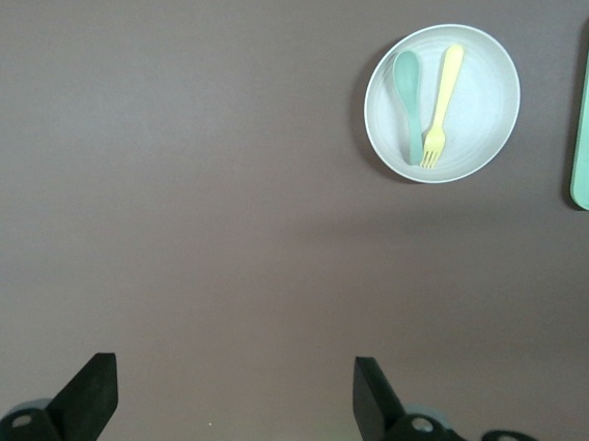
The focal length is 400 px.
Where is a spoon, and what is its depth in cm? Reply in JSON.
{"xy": [407, 65], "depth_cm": 52.1}
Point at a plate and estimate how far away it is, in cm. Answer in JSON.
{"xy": [482, 112], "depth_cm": 54.2}
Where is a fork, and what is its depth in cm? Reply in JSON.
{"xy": [435, 141], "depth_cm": 54.2}
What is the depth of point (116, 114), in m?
0.56
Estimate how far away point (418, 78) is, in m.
0.53
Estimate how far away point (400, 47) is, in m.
0.52
